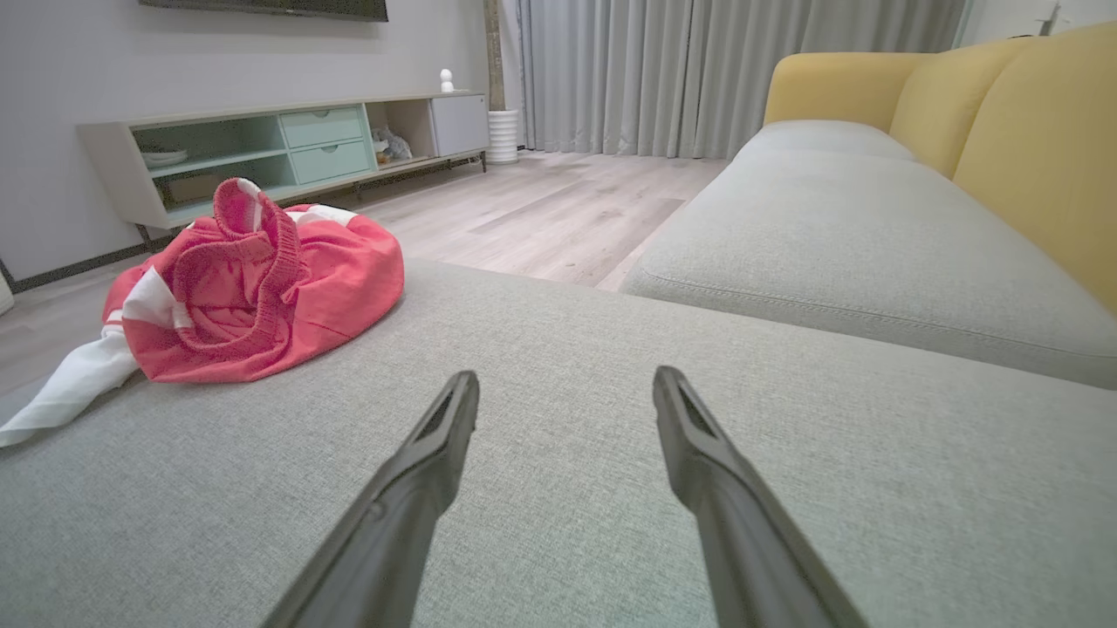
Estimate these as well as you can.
### How wide does the red garment at x=273, y=280 measure in m?
0.215 metres.

### Would you say the red garment at x=273, y=280 or the yellow backrest at x=1037, y=164 is farther from the camera?
The yellow backrest.

### Along the viewing direction, how far away is the grey cushion at x=827, y=241 in m?
0.573 metres.

